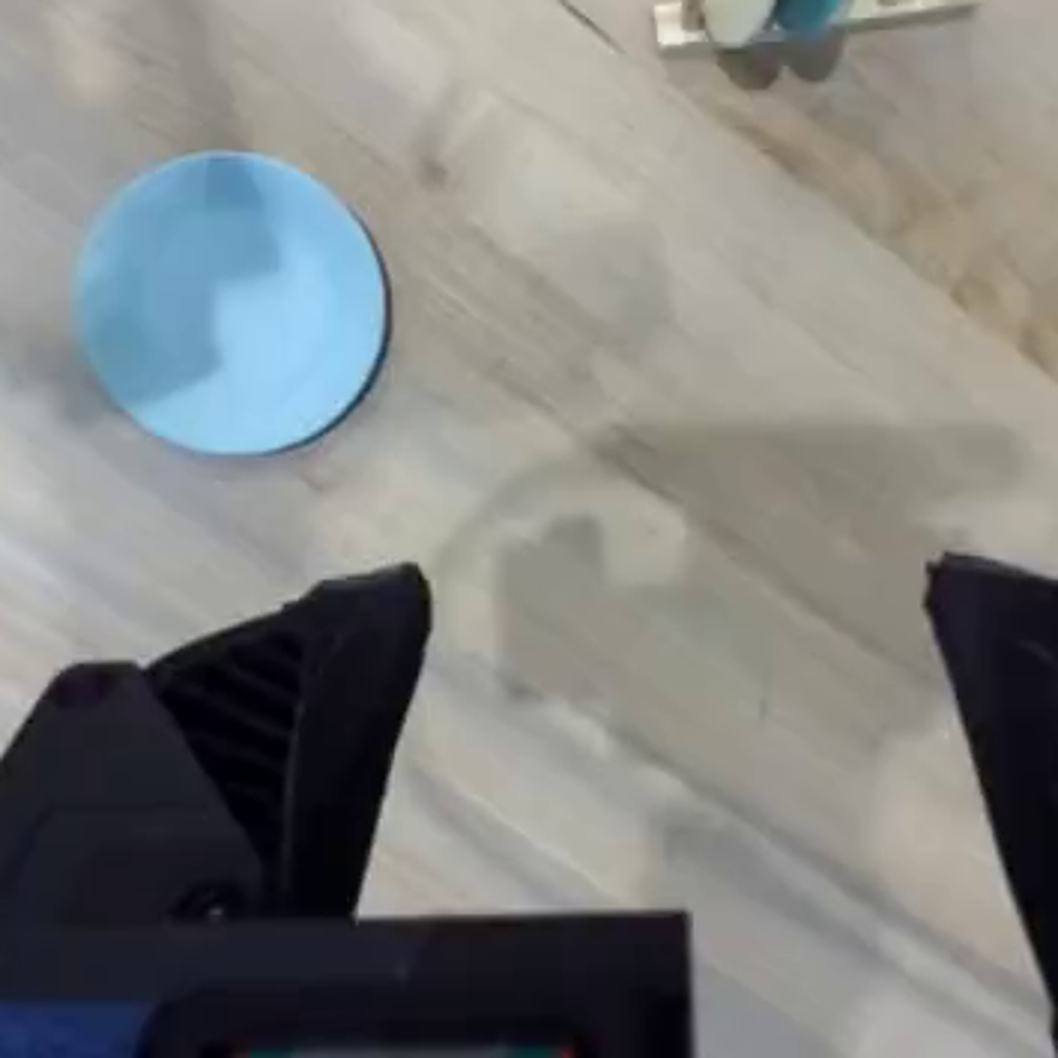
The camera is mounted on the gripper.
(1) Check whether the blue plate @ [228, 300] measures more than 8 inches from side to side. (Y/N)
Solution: N
